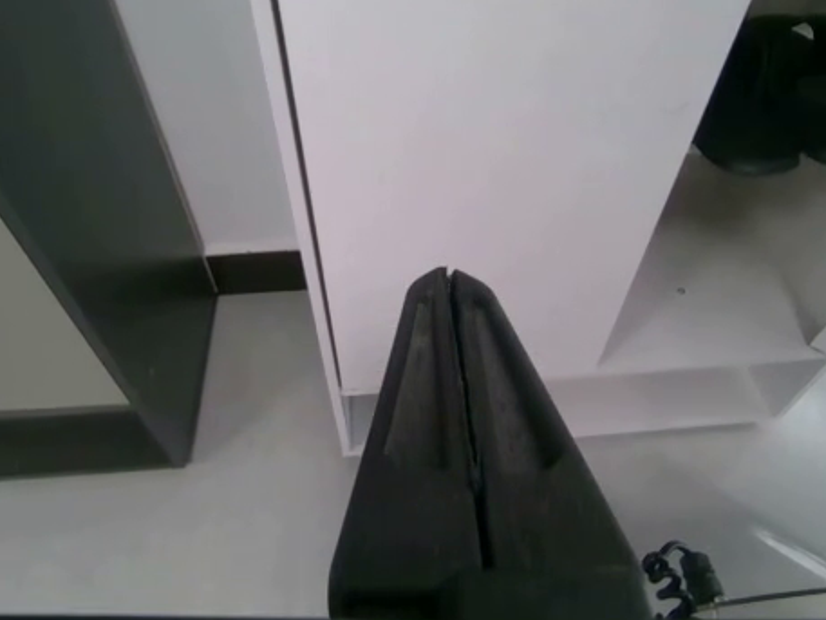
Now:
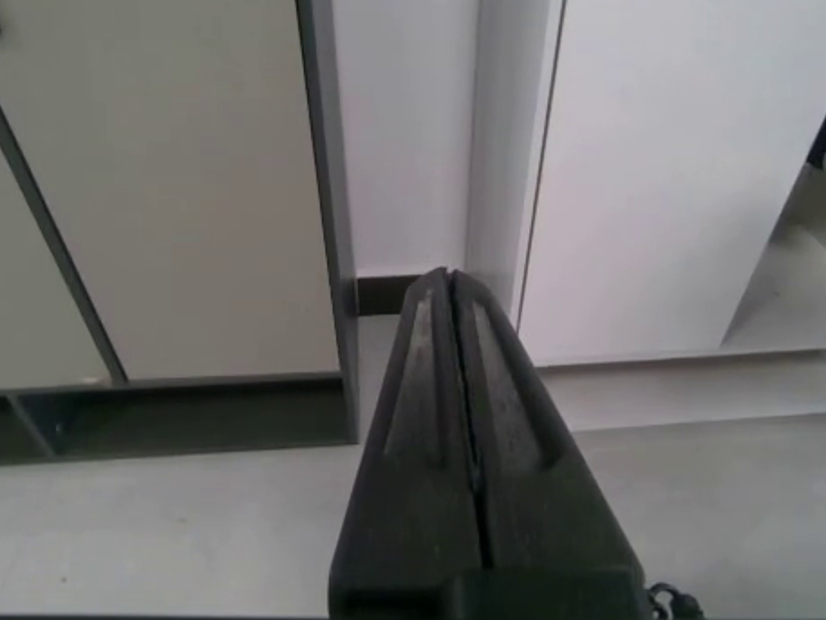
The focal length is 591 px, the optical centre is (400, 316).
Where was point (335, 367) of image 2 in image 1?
[119, 398]
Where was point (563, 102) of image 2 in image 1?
[307, 92]
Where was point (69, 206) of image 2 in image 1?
out of view
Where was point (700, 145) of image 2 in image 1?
[526, 144]
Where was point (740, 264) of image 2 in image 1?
[606, 283]
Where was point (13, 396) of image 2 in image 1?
out of view
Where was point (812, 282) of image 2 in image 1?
[727, 275]
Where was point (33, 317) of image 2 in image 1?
out of view
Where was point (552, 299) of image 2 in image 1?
[367, 326]
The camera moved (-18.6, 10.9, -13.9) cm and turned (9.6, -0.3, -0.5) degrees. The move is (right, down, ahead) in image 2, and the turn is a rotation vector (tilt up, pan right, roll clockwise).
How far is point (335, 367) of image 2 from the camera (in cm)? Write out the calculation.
Same point in image 1: (119, 398)
Lens distortion: small
Corrected for the turn = (119, 398) rotated by (-9.6, 0.3, 0.5) degrees = (111, 499)
Parallax in x = 111 - 335 = -224 px
Pixels from centre = 111 - 400 = -289 px
Depth = (focal length * move right - pixels from centre * move ahead) / parallax = (591 * (-18.6) - (-289) * (-13.9)) / (-224) = (-10992.6 - 4017.1) / (-224) = -15009.7 / (-224) = 67.0 cm
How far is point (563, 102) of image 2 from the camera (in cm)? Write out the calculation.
Same point in image 1: (307, 92)
Lens distortion: small
Corrected for the turn = (307, 92) rotated by (-9.6, 0.3, 0.5) degrees = (316, 199)
Parallax in x = 316 - 563 = -247 px
Pixels from centre = 316 - 400 = -84 px
Depth = (focal length * move right - pixels from centre * move ahead) / parallax = (591 * (-18.6) - (-84) * (-13.9)) / (-247) = (-10992.6 - 1167.6) / (-247) = -12160.2 / (-247) = 49.2 cm
